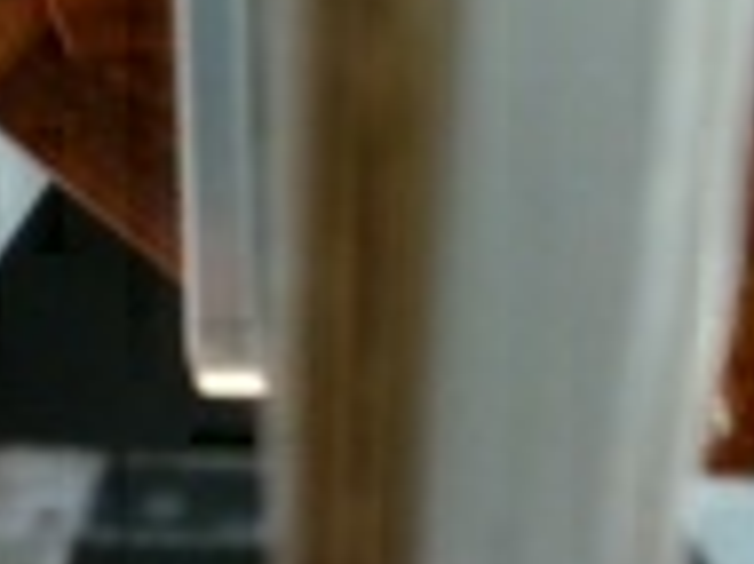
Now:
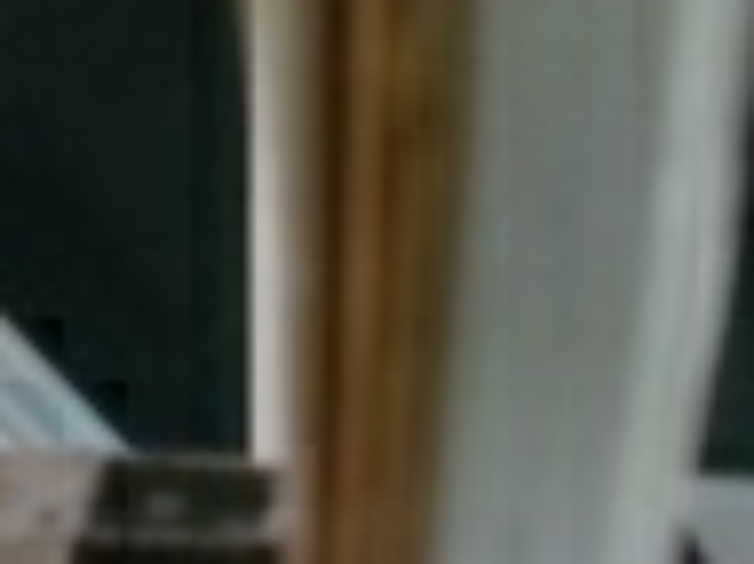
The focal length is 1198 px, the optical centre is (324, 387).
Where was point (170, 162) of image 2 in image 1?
out of view
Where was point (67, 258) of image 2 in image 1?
out of view
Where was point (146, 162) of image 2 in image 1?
out of view
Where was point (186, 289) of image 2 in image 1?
out of view
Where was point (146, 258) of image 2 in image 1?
out of view
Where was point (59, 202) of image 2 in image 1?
out of view
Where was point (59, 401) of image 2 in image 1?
out of view
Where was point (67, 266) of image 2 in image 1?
out of view
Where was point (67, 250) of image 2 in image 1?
out of view
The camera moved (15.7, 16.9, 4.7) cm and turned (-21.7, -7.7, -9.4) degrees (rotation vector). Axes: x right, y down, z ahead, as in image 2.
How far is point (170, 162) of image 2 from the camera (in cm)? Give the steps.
In image 1: out of view, so can't triangulate
Estimated depth: about 67.7 cm
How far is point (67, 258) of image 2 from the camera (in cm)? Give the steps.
In image 1: out of view, so can't triangulate
Estimated depth: about 72.7 cm
